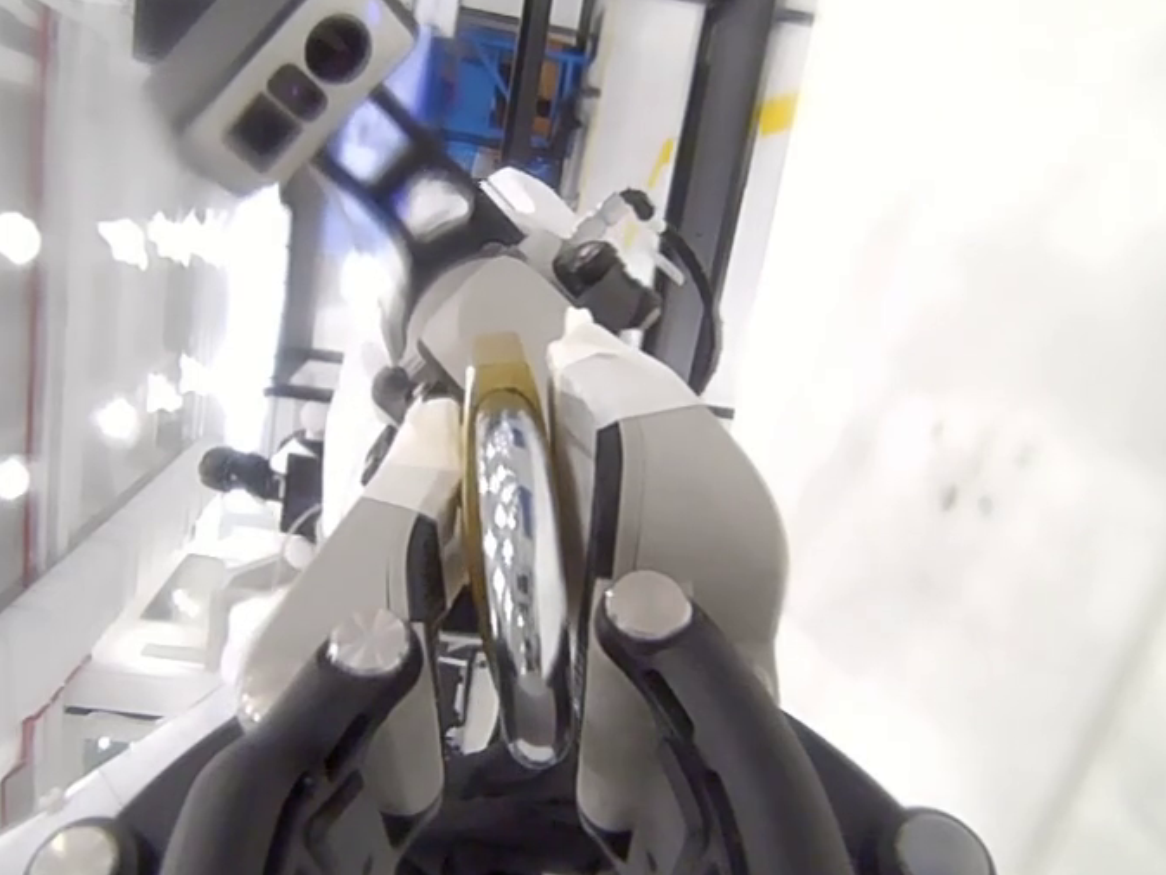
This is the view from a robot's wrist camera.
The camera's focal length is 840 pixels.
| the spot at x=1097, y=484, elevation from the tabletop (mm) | 0 |
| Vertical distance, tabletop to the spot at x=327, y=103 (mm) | 269 |
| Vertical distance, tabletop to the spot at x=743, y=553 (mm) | 192 |
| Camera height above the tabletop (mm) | 234 |
